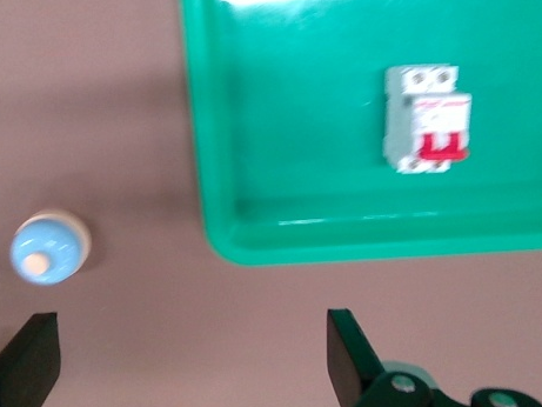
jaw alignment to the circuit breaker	right 15.2 centimetres / up 5.2 centimetres
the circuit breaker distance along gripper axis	15.1 centimetres
